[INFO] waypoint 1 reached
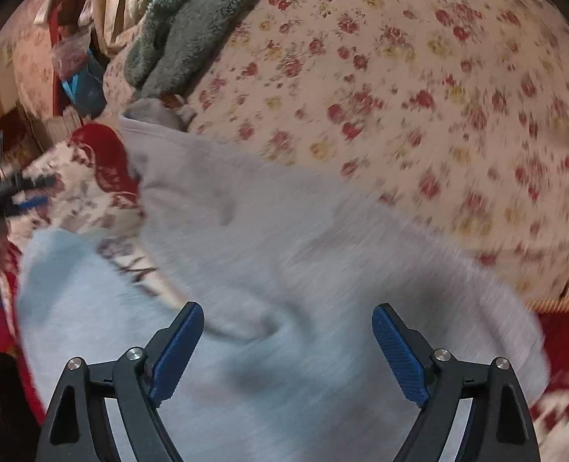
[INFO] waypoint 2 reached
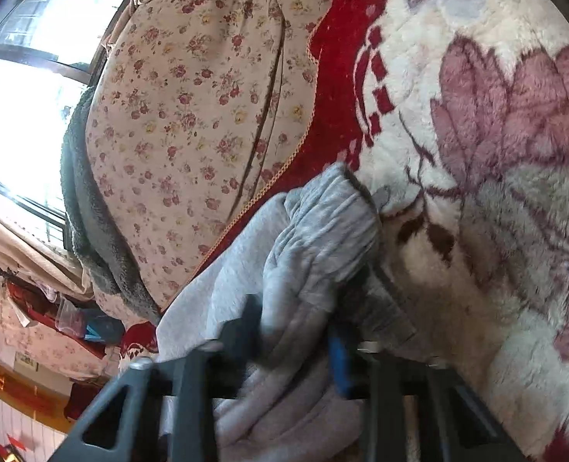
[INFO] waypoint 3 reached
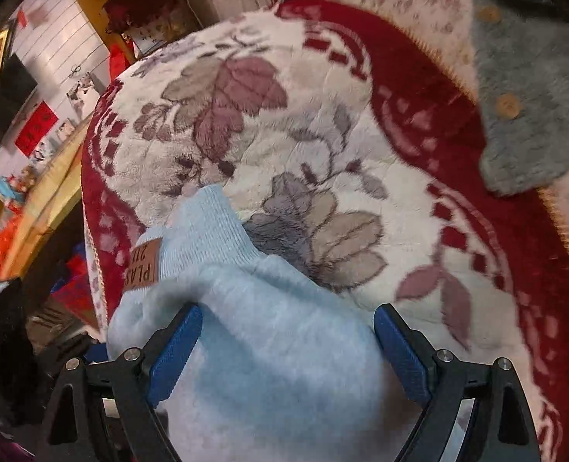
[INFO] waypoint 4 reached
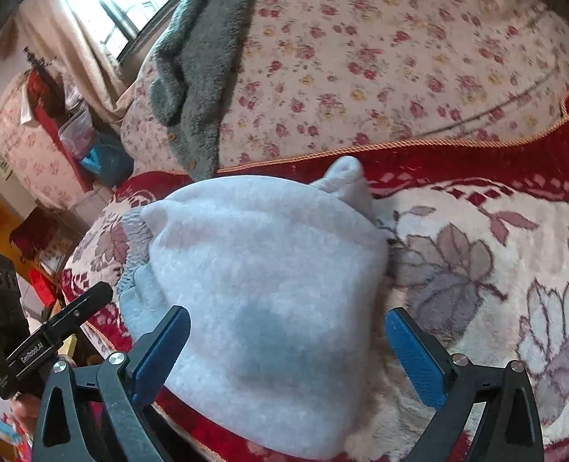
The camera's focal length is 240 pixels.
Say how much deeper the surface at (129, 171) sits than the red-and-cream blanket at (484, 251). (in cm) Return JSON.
{"result_cm": 80.7}
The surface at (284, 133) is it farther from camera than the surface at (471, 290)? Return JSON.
{"result": true}
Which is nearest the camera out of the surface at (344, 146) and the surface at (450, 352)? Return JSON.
{"result": "surface at (450, 352)"}
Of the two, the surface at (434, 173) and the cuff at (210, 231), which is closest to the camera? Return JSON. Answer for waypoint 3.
{"result": "cuff at (210, 231)"}
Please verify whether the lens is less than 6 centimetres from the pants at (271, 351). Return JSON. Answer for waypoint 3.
{"result": false}
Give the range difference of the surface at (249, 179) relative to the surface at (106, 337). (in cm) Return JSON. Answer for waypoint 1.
{"result_cm": 15.5}
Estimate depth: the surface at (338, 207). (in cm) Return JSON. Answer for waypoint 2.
{"result_cm": 10.5}
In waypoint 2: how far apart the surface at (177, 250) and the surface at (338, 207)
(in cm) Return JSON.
{"result_cm": 50.7}
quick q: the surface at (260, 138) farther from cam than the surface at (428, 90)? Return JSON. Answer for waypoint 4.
{"result": true}
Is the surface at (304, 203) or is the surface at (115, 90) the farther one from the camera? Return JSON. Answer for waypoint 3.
{"result": "surface at (115, 90)"}
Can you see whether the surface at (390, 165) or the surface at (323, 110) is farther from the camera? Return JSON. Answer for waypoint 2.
{"result": "surface at (323, 110)"}
